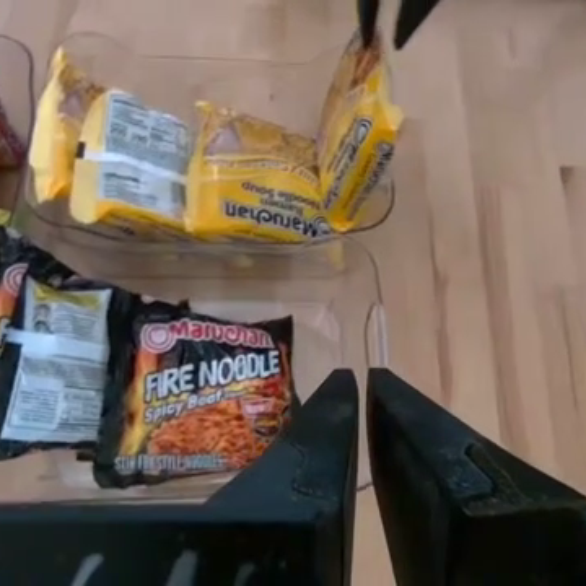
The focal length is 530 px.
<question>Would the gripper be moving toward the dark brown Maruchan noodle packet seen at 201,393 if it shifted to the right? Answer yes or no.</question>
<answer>No.</answer>
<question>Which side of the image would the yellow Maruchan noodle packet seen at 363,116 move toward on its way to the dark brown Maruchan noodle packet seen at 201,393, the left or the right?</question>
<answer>left</answer>
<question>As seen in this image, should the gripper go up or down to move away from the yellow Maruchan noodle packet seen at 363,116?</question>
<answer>down</answer>
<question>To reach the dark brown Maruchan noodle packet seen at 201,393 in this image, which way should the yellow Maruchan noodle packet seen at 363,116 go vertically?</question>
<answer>down</answer>
